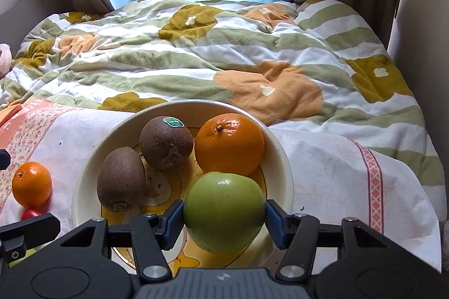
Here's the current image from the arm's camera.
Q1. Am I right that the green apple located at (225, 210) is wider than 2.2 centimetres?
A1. Yes

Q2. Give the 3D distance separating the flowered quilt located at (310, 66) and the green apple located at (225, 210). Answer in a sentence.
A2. My estimate is 56.6 centimetres.

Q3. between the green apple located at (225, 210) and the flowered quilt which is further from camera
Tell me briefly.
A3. The flowered quilt, by depth.

